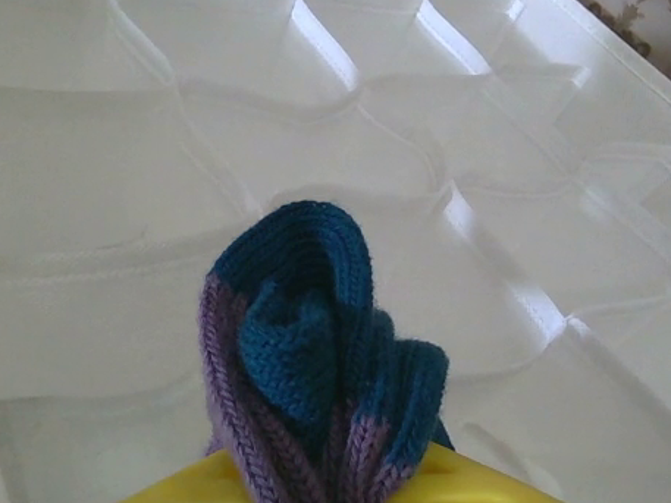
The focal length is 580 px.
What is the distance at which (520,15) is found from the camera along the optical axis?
0.33 meters

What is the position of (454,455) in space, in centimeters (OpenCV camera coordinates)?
(1.8, 3.0, 8.5)

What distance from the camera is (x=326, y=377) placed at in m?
0.07

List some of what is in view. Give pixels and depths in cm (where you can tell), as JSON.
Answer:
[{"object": "white partitioned box", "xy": [551, 195]}, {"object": "bunched purple sock", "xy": [301, 342], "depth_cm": 7.2}]

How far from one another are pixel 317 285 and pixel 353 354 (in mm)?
13

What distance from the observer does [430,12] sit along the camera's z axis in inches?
11.70

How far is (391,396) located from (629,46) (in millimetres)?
334

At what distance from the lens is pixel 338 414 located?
0.07 m

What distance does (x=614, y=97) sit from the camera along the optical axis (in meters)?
0.29

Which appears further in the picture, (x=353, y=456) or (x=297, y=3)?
(x=297, y=3)

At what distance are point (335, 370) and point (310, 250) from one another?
0.71 inches

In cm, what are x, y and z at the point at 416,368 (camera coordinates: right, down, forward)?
(1.1, 1.6, 7.8)

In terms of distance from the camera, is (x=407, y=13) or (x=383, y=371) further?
(x=407, y=13)

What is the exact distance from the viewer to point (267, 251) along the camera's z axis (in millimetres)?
81

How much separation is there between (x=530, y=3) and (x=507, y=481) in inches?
12.56

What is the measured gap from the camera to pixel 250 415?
71 mm

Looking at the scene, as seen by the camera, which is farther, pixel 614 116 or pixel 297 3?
pixel 614 116

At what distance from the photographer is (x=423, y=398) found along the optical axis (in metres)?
0.08
